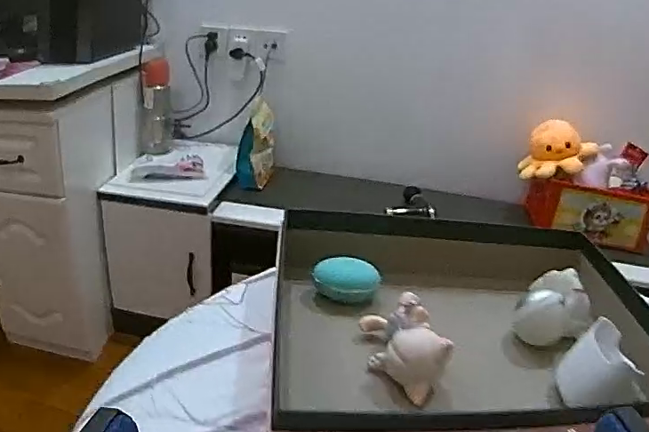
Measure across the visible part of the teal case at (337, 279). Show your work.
True span ≈ 5.4 cm
Endpoints: (310, 275), (380, 286)
Apparent span = sqrt((380 - 310)^2 + (286 - 275)^2) = 71 px
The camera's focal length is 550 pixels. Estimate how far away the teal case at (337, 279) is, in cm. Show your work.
Distance = focal length * true span / apparent span = 550 * 5.4 / 71 = 41.8 cm
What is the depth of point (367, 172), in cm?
152.8
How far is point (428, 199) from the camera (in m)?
1.44
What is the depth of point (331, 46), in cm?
137.9
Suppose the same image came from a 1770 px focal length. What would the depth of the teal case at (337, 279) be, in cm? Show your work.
Distance = focal length * true span / apparent span = 1770 * 5.4 / 71 = 134.6 cm
